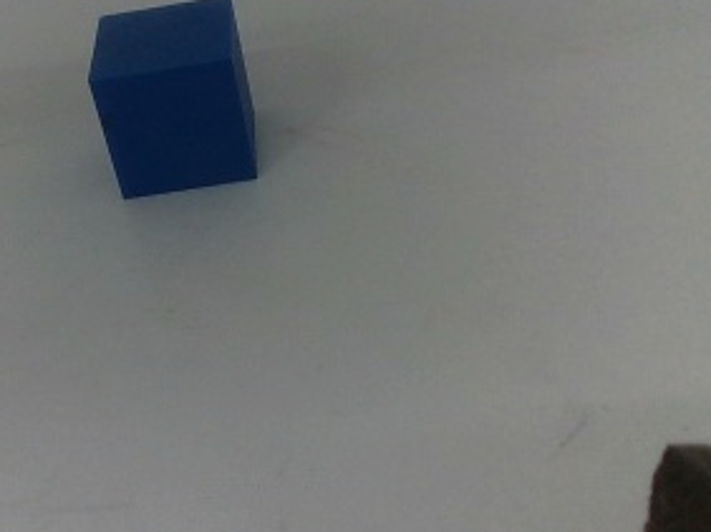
<question>How far should the jaws open to grab the blue cube @ (167, 61)? In cm, please.</question>
<answer>5.3</answer>
<question>In this picture, how far from the camera is the blue cube @ (167, 61)? In cm, please.</question>
<answer>39.6</answer>
